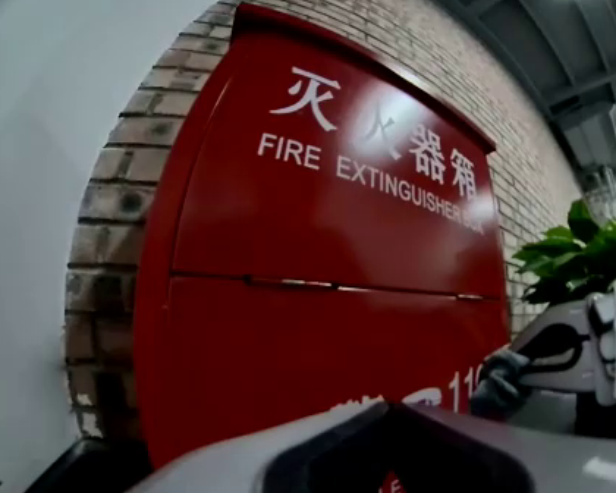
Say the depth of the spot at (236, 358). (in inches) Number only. 4.3
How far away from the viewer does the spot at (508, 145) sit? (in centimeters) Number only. 74.2
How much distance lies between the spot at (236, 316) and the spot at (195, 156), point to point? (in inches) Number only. 3.7
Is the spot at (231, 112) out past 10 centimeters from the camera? Yes
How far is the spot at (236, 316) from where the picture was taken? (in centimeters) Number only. 11.5
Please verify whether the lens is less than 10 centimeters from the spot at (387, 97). No
